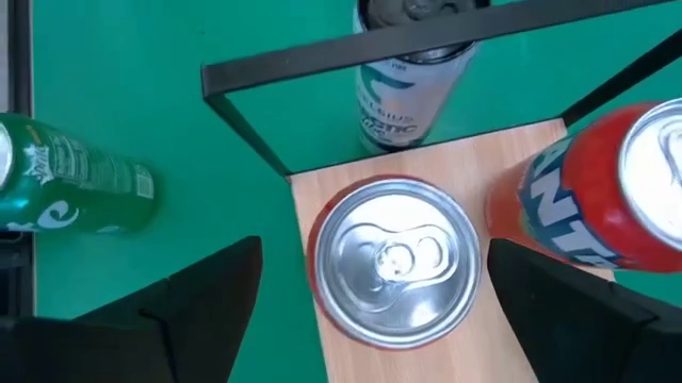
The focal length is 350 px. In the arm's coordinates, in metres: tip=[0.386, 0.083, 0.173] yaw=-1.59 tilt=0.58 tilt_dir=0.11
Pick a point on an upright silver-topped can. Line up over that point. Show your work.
Upright silver-topped can: at (393, 261)
Spot straight below the gripper: (379, 252)
Gap right in the image ≈ 0.005 m
Gap up in the image ≈ -0.003 m
Image right, in the arm's axes = (cos(yaw), sin(yaw)) = (cos(-1.59), sin(-1.59)) = (-0.019, -1.000)
Image up, in the arm's axes = (-sin(yaw), cos(yaw)) = (1.000, -0.019)
Move = gap right × image right + gap up × image up = 0.005 × (-0.019, -1.000) + (-0.003) × (1.000, -0.019) = (-0.003, -0.005) m
New position = tip + move = (0.386, 0.083) + (-0.003, -0.005) = (0.383, 0.078) m
Distance to move = √((-0.003)² + (-0.005)²) = 0.006 m
Lined up to begin with (within 0.02 m)? 0.006 < 0.02, so yes
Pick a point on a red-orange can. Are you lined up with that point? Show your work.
Red-orange can: at (607, 202)
Spot straight below the gripper: (379, 252)
Gap right in the image ≈ 0.080 m
Gap up in the image ≈ 0.017 m
Image right, in the arm's axes = (cos(yaw), sin(yaw)) = (cos(-1.59), sin(-1.59)) = (-0.019, -1.000)
Image up, in the arm's axes = (-sin(yaw), cos(yaw)) = (1.000, -0.019)
Move = gap right × image right + gap up × image up = 0.080 × (-0.019, -1.000) + 0.017 × (1.000, -0.019) = (0.015, -0.080) m
New position = tip + move = (0.386, 0.083) + (0.015, -0.080) = (0.401, 0.003) m
Distance to move = √(0.015² + (-0.080)²) = 0.081 m
Lined up (within 0.02 m)? 0.081 ≥ 0.02, so no
